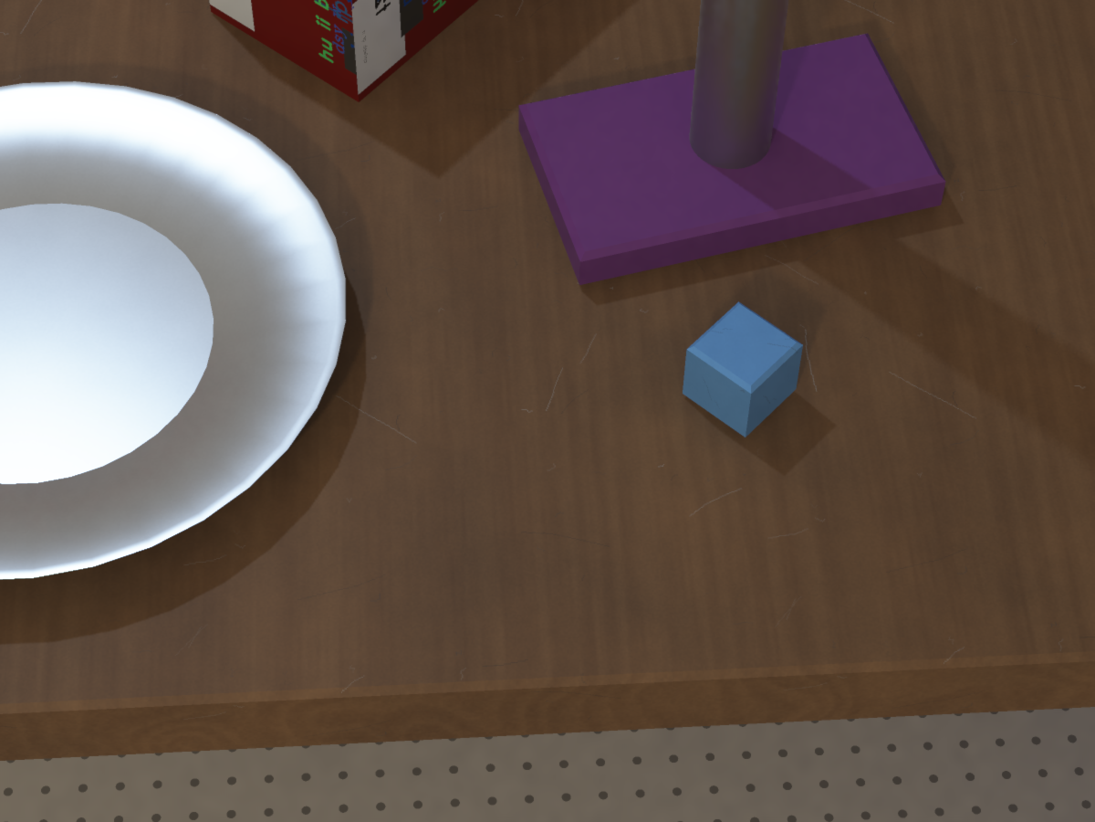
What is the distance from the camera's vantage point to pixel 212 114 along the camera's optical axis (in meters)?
0.754

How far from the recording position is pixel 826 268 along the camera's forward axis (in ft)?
2.430

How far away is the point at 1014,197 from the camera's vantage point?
2.490ft

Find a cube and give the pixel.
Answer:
(742, 369)

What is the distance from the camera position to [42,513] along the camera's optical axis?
67.1 centimetres

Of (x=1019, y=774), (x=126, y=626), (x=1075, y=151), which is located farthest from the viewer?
(x=1019, y=774)

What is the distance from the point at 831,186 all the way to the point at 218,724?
0.823 feet

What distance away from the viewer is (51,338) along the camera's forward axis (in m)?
0.716

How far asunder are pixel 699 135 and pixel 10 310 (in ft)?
0.712

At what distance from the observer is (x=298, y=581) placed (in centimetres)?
67.1

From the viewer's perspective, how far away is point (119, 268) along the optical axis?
0.732 meters

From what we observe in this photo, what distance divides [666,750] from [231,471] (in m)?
0.705

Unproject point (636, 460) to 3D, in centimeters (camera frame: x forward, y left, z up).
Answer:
(69.7, -2.6, -1.4)

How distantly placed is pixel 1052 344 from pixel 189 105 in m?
0.279

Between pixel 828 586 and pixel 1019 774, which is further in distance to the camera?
pixel 1019 774

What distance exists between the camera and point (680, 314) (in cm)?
72.9

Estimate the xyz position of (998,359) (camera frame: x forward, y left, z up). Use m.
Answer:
(0.720, -0.136, 0.016)
